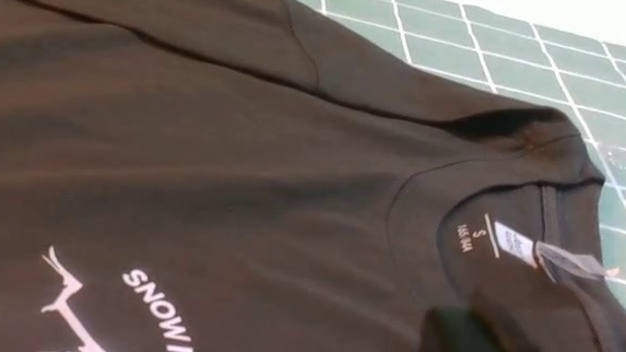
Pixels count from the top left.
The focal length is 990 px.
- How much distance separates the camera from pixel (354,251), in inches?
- Estimated at 16.4 in.
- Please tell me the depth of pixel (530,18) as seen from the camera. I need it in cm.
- It's 68.7 cm away.
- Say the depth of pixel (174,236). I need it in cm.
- About 38.6 cm from the camera.
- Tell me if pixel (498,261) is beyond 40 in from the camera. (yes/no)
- No.
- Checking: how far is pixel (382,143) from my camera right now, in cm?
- It's about 49.0 cm away.
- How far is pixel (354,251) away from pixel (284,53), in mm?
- I'd say 154 mm.
